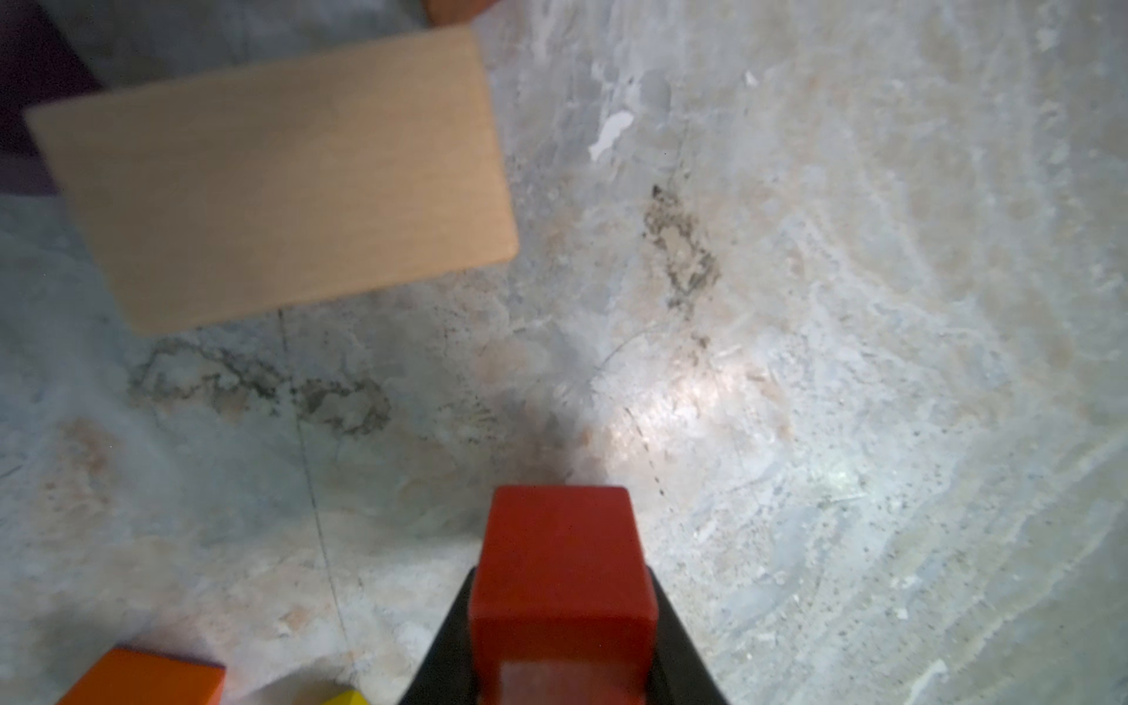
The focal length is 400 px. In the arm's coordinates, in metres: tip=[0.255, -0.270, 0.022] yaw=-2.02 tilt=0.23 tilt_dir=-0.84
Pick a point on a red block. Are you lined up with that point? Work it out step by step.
Red block: at (597, 627)
Where the gripper would land: (557, 583)
Error right in the picture ≈ 0.004 m
Error up in the picture ≈ 0.017 m (measured parallel to the ground, though from here the point appears below the landing spot)
Picture right, in the arm's axes = (cos(yaw), sin(yaw)) = (cos(-2.02), sin(-2.02)) = (-0.434, -0.901)
Picture up, in the arm's axes = (-sin(yaw), cos(yaw)) = (0.901, -0.434)
Move = error right × picture right + error up × picture up = 0.004 × (-0.434, -0.901) + 0.017 × (0.901, -0.434) = (0.014, -0.011) m
Goal = tip + move = (0.255, -0.270) + (0.014, -0.011) = (0.269, -0.281) m
Distance to move = √(0.014² + (-0.011)²) = 0.018 m
Lined up (within 0.02 m)? 0.018 < 0.02, so yes
